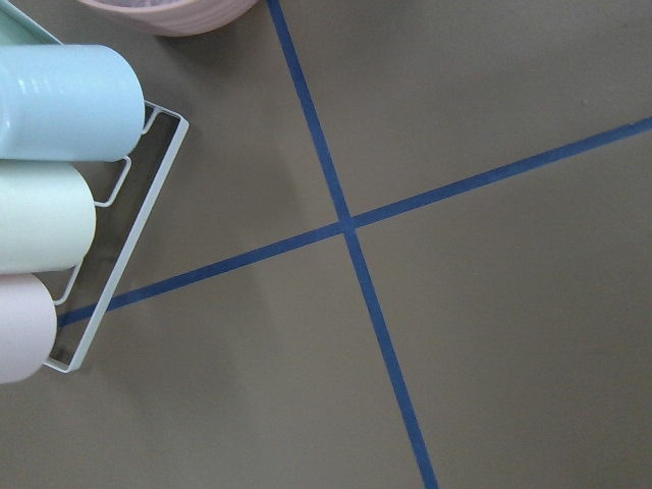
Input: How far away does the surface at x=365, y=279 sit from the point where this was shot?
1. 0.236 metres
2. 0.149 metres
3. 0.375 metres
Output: 3
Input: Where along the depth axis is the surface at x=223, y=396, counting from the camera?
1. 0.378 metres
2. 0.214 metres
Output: 1
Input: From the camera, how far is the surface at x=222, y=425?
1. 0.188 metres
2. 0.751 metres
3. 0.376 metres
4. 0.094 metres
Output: 3
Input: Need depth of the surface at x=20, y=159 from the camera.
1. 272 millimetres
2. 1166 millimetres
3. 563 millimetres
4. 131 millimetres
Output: 1
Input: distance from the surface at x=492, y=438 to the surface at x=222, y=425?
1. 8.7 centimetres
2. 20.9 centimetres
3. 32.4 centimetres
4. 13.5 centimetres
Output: 2
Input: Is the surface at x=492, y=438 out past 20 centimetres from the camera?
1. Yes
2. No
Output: 1
